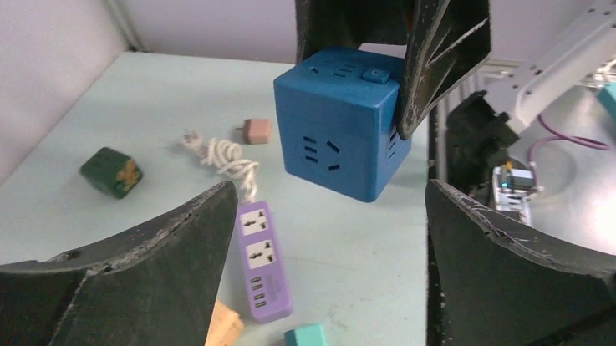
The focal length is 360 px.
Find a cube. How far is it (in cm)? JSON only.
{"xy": [344, 149], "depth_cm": 17.6}
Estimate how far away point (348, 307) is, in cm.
45.7
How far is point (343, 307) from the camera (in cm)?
45.8
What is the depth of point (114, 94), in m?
0.737
